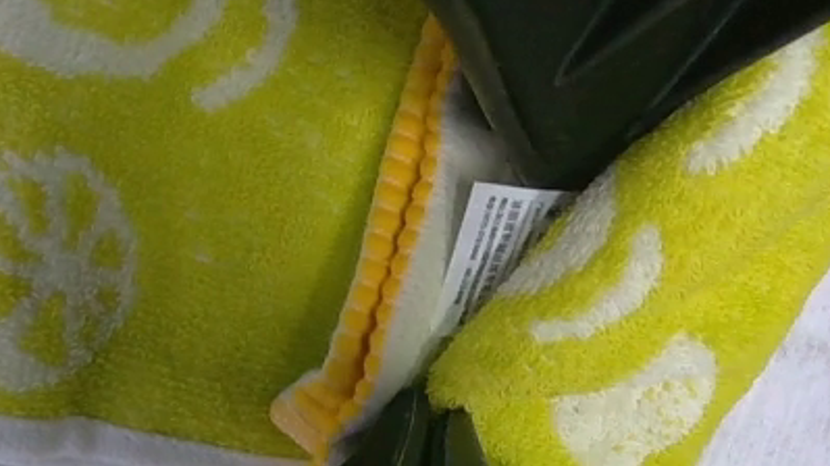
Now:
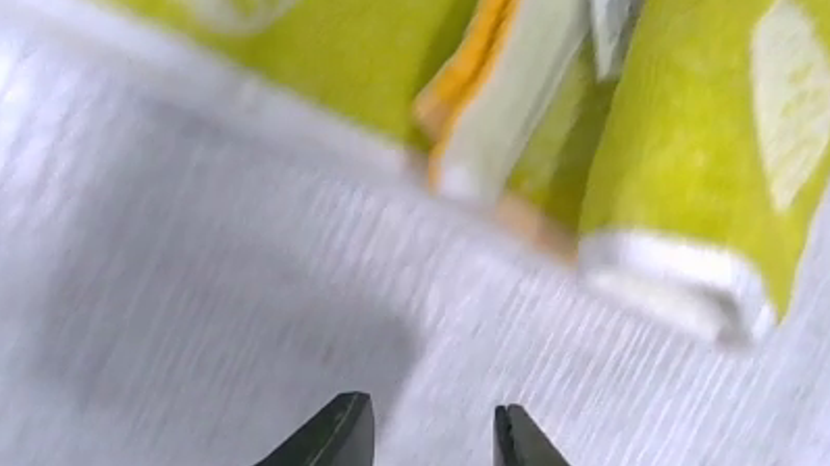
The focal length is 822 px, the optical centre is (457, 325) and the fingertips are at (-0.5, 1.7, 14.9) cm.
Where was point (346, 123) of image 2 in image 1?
[194, 443]
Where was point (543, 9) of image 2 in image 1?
[418, 311]
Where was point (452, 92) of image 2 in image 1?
[319, 409]
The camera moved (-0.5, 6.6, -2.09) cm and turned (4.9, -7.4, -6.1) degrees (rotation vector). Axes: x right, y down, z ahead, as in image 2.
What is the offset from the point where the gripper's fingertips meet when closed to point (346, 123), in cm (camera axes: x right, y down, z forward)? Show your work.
In image 1: (194, 443)
Lens distortion: small
Corrected for the turn = (194, 443) rotated by (-4.9, 7.4, 6.1) degrees = (290, 488)
Disparity in y = 488 - 123 = 365 px
Pixels from centre = 488 - 325 = 163 px
Depth = (focal length * move down - pixels from centre * move ahead) / disparity = (822 * 6.6 - 163 * (-2.09)) / 365 = (5425.2 - (-340.67)) / 365 = 5765.87 / 365 = 15.8 cm
Right of the camera = (x - centre x) * depth / focal length = (346 - 457) * 15.8 / 822 = -2.1 cm
Down from the camera = (y - centre y) * depth / focal length = (123 - 325) * 15.8 / 822 = -3.9 cm
From the fingertips = (right, down, depth) - fingertips = (-2.1, -3.9, 15.8) - (-0.5, 1.7, 14.9) = (-1.6, -5.6, 0.9) cm
Between the fingers? no
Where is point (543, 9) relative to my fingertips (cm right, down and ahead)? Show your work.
In image 1: (418, 311)
Lens distortion: small
Corrected for the turn = (418, 311) rotated by (-4.9, 7.4, 6.1) degrees = (522, 383)
Disparity in y = 383 - 9 = 374 px
Pixels from centre = 383 - 325 = 58 px
Depth = (focal length * move down - pixels from centre * move ahead) / disparity = (822 * 6.6 - 58 * (-2.09)) / 374 = (5425.2 - (-121.22)) / 374 = 5546.42 / 374 = 14.8 cm
Right of the camera = (x - centre x) * depth / focal length = (543 - 457) * 14.8 / 822 = 1.5 cm
Down from the camera = (y - centre y) * depth / focal length = (9 - 325) * 14.8 / 822 = -5.7 cm
From the fingertips = (right, down, depth) - fingertips = (1.5, -5.7, 14.8) - (-0.5, 1.7, 14.9) = (2.0, -7.4, -0.1) cm
Between the fingers? no
